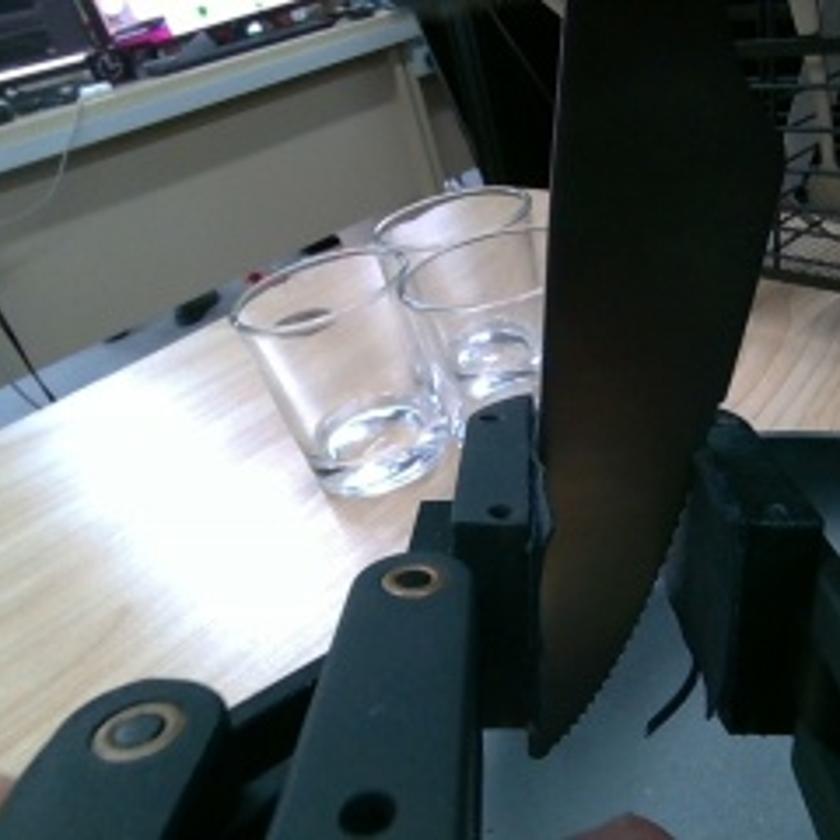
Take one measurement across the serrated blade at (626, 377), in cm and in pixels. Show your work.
Actual size ≈ 2.1 cm
Edges: (542, 373), (727, 383)
Size in the image = √((727 - 542)² + (383 - 373)²) = 185 px
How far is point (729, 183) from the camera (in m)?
0.078
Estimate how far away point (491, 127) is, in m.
1.520
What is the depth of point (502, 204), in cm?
36.2
